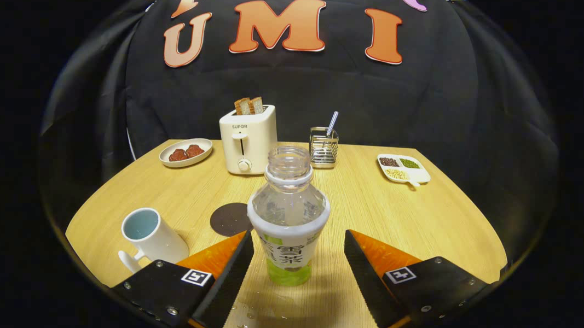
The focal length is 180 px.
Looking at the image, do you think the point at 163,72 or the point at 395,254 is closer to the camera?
the point at 395,254

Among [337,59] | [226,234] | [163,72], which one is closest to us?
[226,234]

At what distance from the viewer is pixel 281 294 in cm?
17.5

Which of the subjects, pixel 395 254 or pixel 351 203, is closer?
pixel 395 254

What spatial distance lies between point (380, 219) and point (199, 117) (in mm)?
770

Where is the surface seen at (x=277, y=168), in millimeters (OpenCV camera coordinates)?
(-9, 3, 107)

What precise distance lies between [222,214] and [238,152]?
17.3 centimetres

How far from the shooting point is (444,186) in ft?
1.200

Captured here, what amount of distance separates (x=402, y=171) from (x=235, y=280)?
0.460m

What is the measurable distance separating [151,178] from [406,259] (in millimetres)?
590

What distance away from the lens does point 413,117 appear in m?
0.531

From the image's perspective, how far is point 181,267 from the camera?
7.0 cm

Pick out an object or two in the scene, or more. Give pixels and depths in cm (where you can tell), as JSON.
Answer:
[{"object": "wire holder", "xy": [324, 147]}, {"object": "clear plastic bottle", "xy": [288, 218]}, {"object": "cream toaster", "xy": [248, 139], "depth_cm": 39.7}, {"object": "wooden table", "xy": [425, 215], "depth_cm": 27.8}, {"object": "dark round coaster", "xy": [231, 219], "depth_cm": 30.3}, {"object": "white mug", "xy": [151, 236]}]

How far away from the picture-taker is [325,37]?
1.453ft

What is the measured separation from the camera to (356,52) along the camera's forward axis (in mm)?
454

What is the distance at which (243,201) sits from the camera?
0.351 m

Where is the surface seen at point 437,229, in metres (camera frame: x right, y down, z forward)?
(0.280, 0.148, 0.238)

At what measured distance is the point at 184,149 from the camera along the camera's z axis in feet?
1.970
